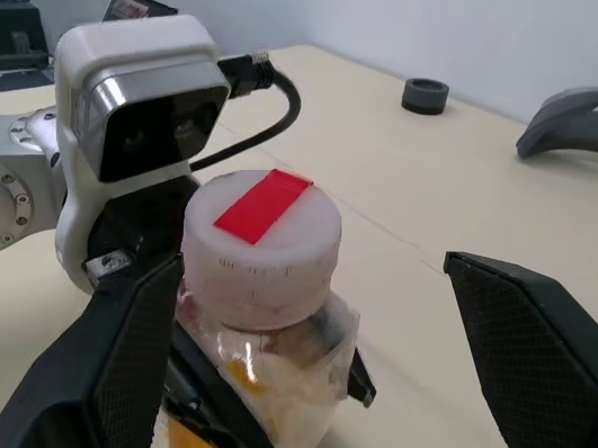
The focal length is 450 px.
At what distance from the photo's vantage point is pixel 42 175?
199 mm

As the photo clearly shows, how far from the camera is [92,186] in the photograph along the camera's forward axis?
0.503 ft

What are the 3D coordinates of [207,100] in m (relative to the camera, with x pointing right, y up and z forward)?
(-0.029, 0.039, 0.139)

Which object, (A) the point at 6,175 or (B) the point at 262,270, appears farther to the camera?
(A) the point at 6,175

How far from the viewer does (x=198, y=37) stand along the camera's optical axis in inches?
5.41

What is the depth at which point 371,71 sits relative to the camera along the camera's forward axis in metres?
0.814

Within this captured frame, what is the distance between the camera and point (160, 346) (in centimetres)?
8.3

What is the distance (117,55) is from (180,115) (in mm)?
25

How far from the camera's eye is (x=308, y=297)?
0.116 meters

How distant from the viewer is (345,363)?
13.5 cm

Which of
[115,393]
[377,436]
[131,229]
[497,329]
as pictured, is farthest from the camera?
[377,436]

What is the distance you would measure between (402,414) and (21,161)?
23.9cm

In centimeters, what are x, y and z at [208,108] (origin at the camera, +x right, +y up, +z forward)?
(-2.9, 3.7, 14.2)

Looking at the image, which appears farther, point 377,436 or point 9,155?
point 377,436

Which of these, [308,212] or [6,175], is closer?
[308,212]

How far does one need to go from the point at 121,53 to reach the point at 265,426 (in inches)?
4.38

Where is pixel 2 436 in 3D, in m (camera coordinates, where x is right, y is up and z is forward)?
(-0.036, -0.026, 0.051)

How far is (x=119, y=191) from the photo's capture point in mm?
162

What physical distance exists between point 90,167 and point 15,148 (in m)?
0.078

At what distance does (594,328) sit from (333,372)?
0.076 m

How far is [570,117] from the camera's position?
502mm

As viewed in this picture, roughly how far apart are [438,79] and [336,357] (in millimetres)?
711

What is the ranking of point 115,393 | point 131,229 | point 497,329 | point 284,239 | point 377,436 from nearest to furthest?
point 115,393 < point 497,329 < point 284,239 < point 131,229 < point 377,436
